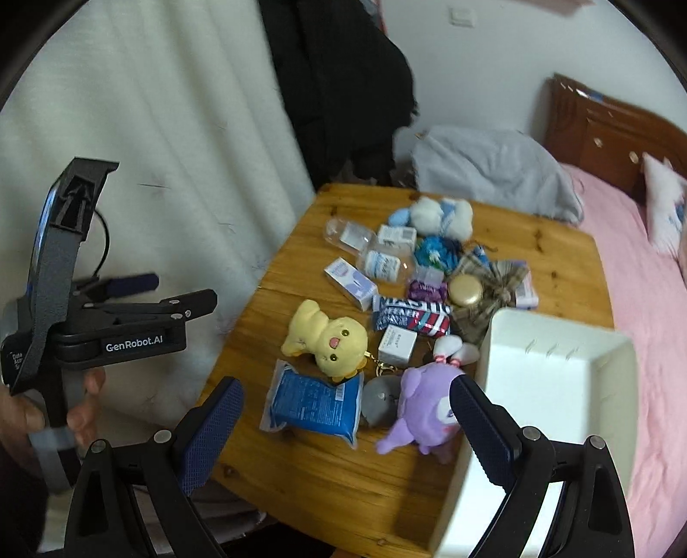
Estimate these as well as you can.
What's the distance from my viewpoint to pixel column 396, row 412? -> I'd say 27.5 centimetres.
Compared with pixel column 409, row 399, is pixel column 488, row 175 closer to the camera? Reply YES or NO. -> NO.
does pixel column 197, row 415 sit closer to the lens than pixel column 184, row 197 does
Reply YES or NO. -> YES.
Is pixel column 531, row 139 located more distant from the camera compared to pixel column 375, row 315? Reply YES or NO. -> YES.
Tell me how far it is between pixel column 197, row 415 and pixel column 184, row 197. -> I get 39.6 centimetres.
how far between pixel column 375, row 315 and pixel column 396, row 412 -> The distance is about 13.4 centimetres.
